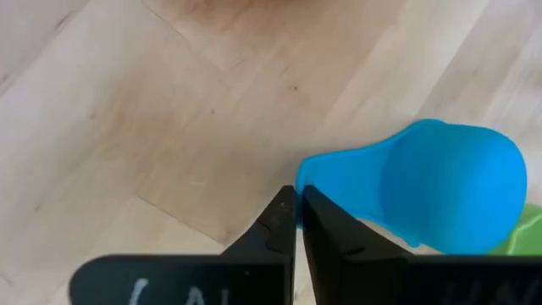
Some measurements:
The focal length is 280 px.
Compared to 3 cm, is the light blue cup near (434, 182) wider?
Yes
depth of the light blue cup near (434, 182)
12.0 cm
